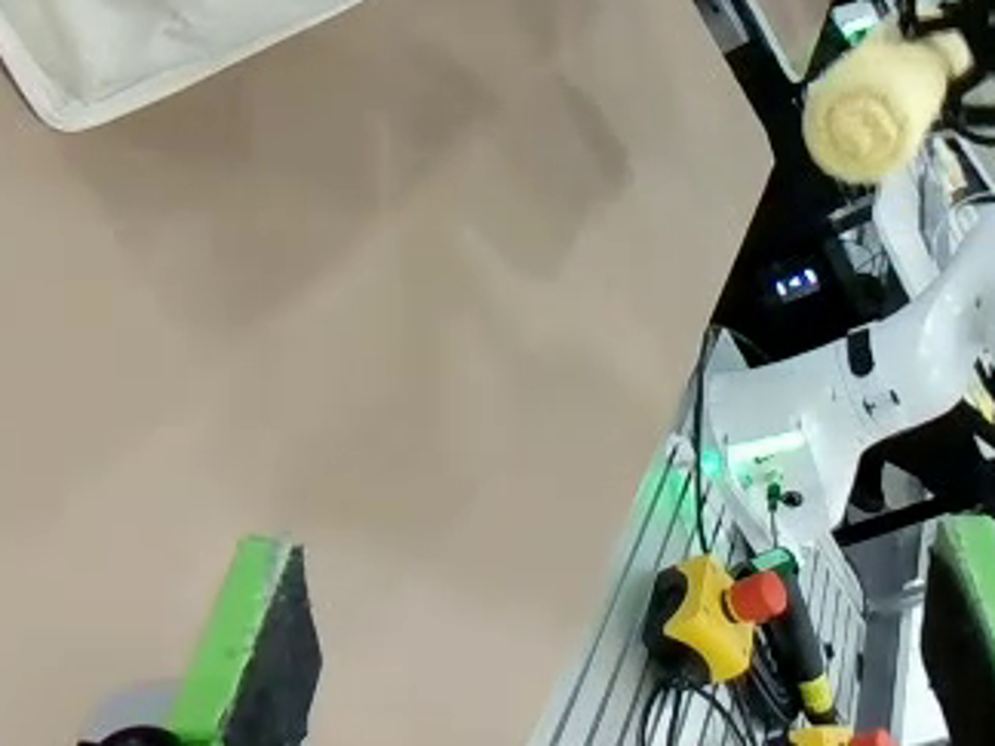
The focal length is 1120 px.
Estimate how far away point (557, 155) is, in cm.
72.4
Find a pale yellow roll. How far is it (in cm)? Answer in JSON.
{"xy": [873, 105], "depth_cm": 69.0}
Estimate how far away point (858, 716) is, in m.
1.151
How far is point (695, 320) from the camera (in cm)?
81.0
